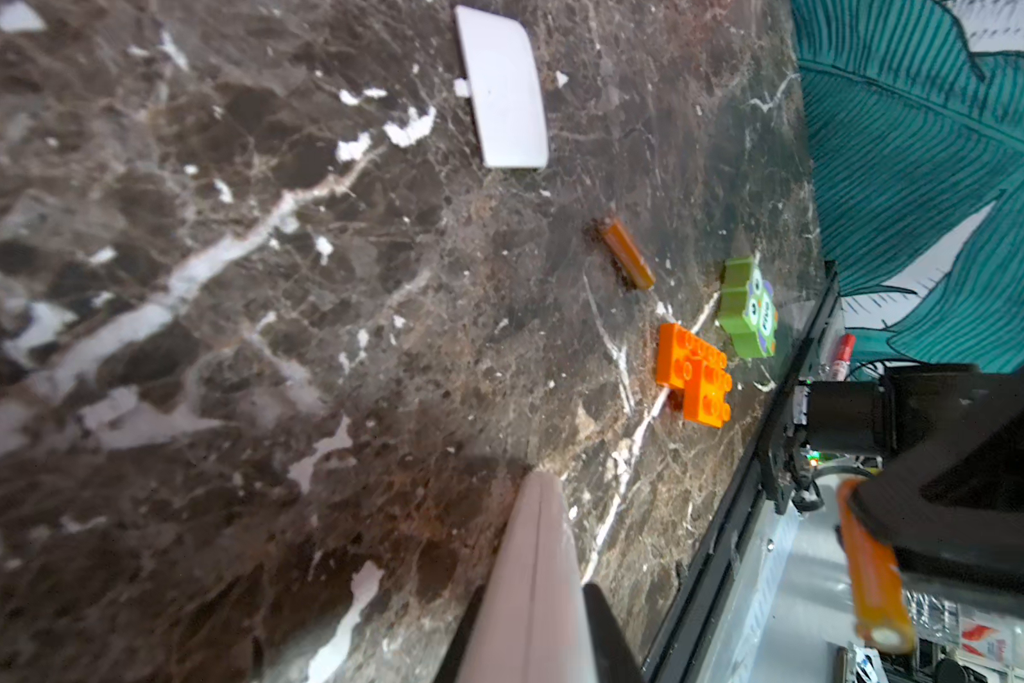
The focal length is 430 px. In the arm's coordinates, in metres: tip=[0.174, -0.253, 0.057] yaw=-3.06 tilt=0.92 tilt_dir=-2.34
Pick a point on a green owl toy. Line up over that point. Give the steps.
Green owl toy: pixel (747, 307)
Spot straight below the gripper: (410, 553)
Gap right in the picture ≈ 0.240 m
Gap up in the picture ≈ 0.101 m
Picture right, in the arm's axes = (cos(yaw), sin(yaw)) = (cos(-3.06), sin(-3.06)) = (-0.997, -0.082)
Picture up, in the arm's axes = (-sin(yaw), cos(yaw)) = (0.082, -0.997)
Move = gap right × picture right + gap up × picture up = 0.240 × (-0.997, -0.082) + 0.101 × (0.082, -0.997) = (-0.231, -0.120) m
Target = tip + move = (0.174, -0.253) + (-0.231, -0.120) = (-0.057, -0.373) m
Distance to move = √((-0.231)² + (-0.120)²) = 0.260 m
Lined up before moving (within 0.02 m)? 0.260 ≥ 0.02, so no
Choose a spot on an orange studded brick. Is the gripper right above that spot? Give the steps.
Orange studded brick: pixel (699, 381)
Spot straight below the gripper: (410, 553)
Gap right in the picture ≈ 0.163 m
Gap up in the picture ≈ 0.052 m
Picture right, in the arm's axes = (cos(yaw), sin(yaw)) = (cos(-3.06), sin(-3.06)) = (-0.997, -0.082)
Picture up, in the arm's axes = (-sin(yaw), cos(yaw)) = (0.082, -0.997)
Move = gap right × picture right + gap up × picture up = 0.163 × (-0.997, -0.082) + 0.052 × (0.082, -0.997) = (-0.158, -0.065) m
Target = tip + move = (0.174, -0.253) + (-0.158, -0.065) = (0.016, -0.318) m
Distance to move = √((-0.158)² + (-0.065)²) = 0.171 m
Lined up (within 0.02 m)? 0.171 ≥ 0.02, so no
